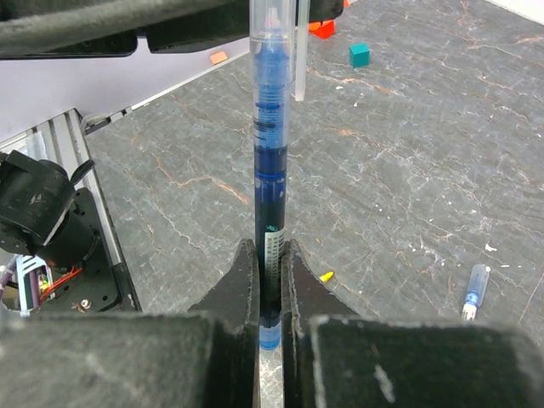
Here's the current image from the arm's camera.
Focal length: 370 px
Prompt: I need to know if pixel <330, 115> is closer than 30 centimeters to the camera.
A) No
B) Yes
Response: A)

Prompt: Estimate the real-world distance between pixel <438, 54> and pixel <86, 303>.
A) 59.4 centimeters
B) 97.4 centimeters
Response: A)

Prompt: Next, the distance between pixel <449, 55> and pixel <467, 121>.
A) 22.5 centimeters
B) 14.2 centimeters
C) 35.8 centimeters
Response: B)

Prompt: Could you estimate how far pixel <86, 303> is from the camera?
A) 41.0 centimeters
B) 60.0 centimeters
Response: A)

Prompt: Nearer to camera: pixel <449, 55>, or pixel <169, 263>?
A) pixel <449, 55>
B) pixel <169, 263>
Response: B)

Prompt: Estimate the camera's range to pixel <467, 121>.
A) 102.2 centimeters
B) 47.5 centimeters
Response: B)

